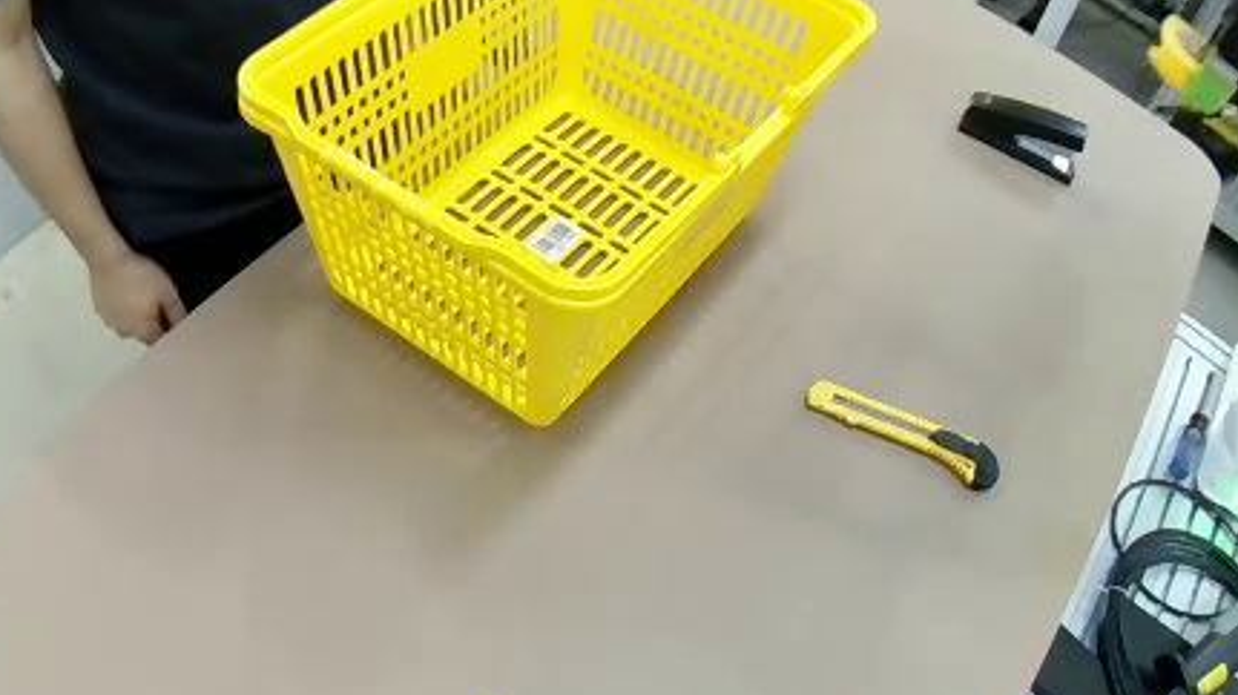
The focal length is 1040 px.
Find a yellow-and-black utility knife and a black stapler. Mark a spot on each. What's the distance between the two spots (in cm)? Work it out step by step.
Yellow-and-black utility knife: pixel (960, 455), depth ≈ 69.1 cm
Black stapler: pixel (1029, 133), depth ≈ 85.6 cm
Offset in the image plane ≈ 32.5 cm
Depth offset = 85.6 - 69.1 = 16.5 cm
Distance = √(offset in the image plane² + depth offset²) = √(32.5² + 16.5²) = 36.4 cm
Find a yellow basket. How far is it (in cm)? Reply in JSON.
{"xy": [527, 127], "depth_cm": 79.2}
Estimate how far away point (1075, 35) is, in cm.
259.0
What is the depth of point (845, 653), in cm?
61.9
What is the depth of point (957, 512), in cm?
68.0
